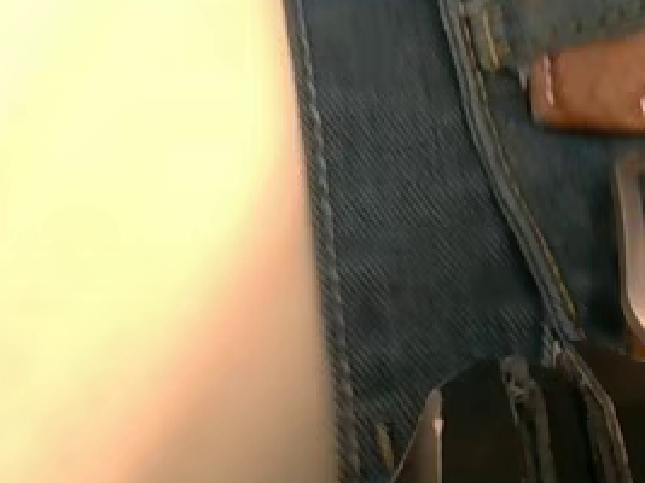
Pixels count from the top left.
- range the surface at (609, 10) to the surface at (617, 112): 1.8 centimetres
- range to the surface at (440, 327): 14.5 centimetres
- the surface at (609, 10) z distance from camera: 15.4 centimetres
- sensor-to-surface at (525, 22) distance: 15.5 centimetres
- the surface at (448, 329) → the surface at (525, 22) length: 5.2 centimetres
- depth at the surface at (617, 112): 14.9 centimetres
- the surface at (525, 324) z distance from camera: 14.1 centimetres
